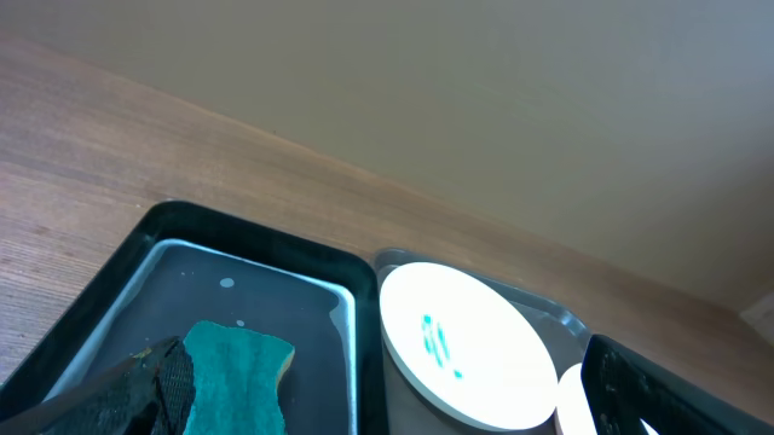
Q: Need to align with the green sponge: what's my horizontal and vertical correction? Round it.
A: 3 in to the left; 4 in down.
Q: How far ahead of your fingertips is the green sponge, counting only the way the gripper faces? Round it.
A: 4 in.
